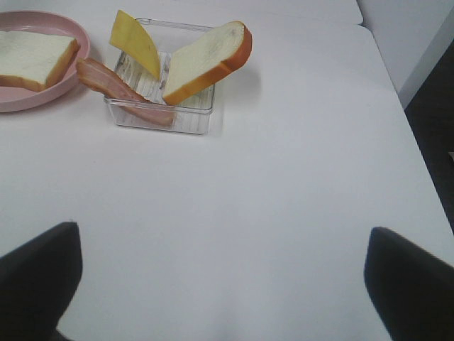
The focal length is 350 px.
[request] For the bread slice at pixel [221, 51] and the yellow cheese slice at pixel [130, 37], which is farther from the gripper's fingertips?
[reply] yellow cheese slice
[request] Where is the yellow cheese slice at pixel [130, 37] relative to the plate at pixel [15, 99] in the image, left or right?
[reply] right
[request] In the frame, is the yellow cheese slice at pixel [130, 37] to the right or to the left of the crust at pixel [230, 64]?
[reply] left
